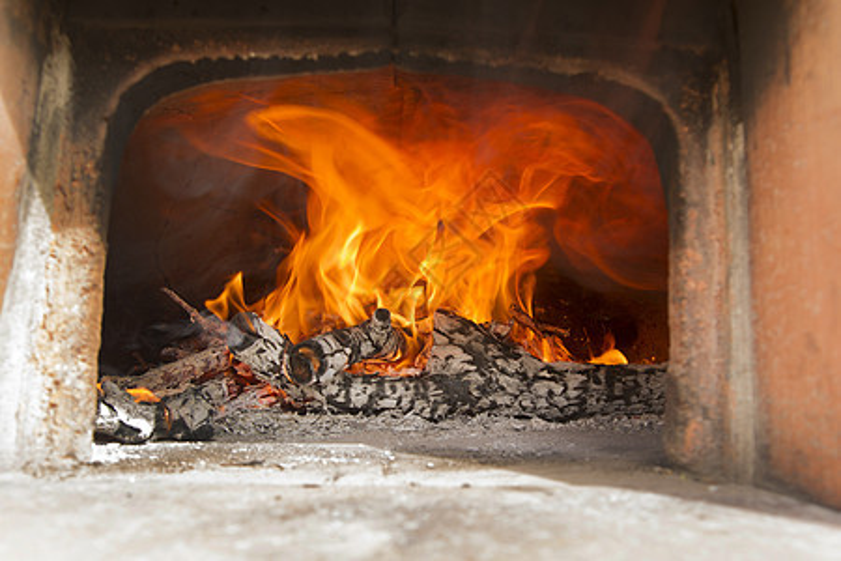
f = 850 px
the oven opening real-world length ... 475 mm
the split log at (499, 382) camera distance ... 690 mm
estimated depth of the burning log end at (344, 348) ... 678 mm
